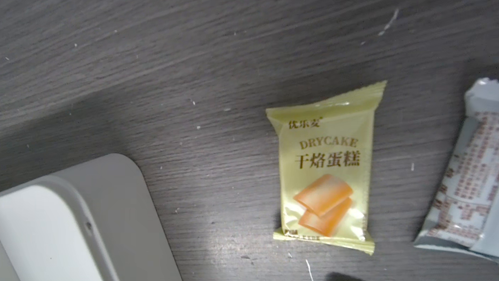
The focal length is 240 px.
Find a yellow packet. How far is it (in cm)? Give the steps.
Pixel: (324, 131)
Endpoints: (315, 240), (326, 99)
Apparent size = √((326 − 315)² + (240 − 99)²) = 141 px
Actual size ≈ 7.1 cm
Depth = focal length × actual size ÷ apparent size = 240 × 7.1 ÷ 141 = 12.1 cm
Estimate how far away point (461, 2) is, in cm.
10.5
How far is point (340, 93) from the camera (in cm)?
12.6
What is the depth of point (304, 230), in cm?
13.4
